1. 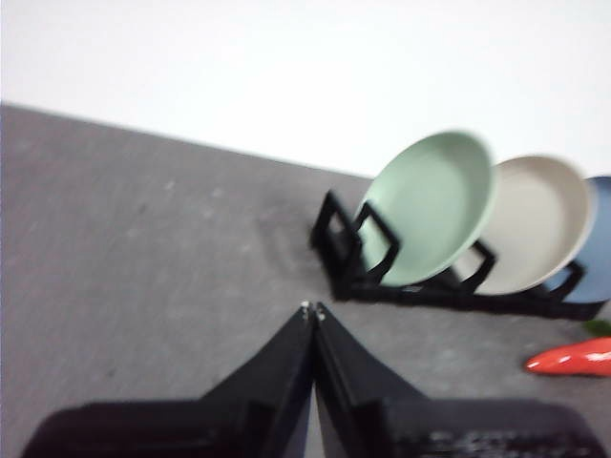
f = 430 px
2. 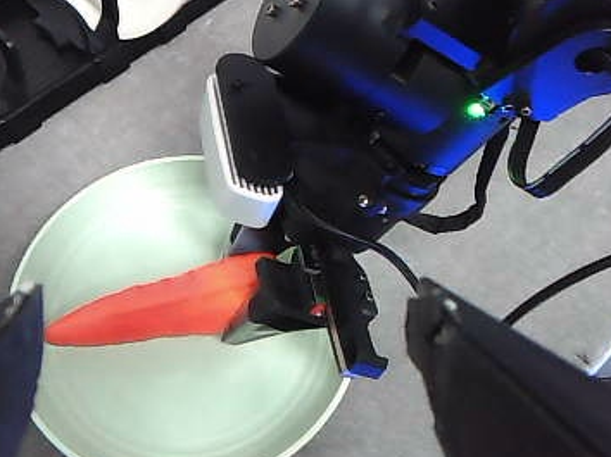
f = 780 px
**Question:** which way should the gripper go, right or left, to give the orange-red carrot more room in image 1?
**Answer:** left

